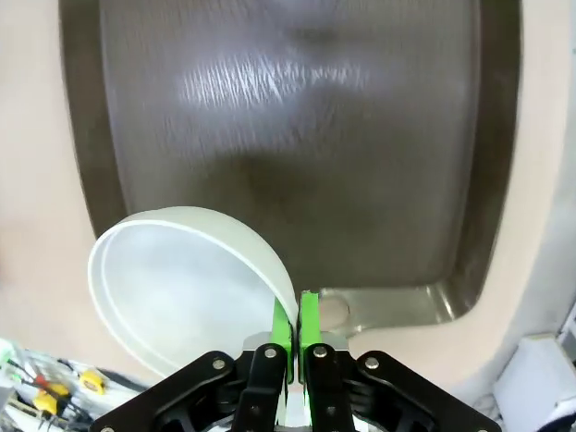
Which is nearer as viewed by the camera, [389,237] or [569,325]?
[389,237]

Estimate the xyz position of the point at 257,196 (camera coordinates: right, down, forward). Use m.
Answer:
(-0.021, -0.013, 0.226)

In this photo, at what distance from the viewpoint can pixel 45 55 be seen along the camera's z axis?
0.608ft

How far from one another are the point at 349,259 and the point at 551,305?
1.82 metres

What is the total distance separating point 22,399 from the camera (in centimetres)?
63.4

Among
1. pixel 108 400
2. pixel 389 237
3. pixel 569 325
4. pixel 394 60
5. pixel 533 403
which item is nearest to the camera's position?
pixel 394 60

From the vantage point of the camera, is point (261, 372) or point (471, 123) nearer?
point (261, 372)

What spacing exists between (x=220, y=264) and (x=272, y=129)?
0.308 ft

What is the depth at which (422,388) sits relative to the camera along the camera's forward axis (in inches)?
3.34

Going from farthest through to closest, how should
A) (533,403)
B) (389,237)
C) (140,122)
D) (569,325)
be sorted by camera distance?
(569,325)
(533,403)
(389,237)
(140,122)

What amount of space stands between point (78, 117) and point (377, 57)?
0.639 feet

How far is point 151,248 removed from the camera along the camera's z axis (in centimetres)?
15.1

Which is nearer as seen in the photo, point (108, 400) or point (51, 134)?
point (51, 134)

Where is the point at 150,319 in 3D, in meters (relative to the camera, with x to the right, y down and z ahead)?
(-0.076, 0.057, 0.168)

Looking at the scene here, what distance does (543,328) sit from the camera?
142.7 cm

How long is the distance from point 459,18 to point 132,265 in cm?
23.7

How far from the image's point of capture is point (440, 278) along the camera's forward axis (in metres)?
0.25

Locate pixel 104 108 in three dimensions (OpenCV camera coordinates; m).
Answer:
(-0.127, -0.075, 0.200)

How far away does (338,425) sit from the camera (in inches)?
2.82

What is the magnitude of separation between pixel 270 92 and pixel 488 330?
0.951ft

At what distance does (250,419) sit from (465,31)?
228mm

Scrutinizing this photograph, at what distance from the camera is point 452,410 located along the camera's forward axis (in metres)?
0.07

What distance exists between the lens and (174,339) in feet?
0.57
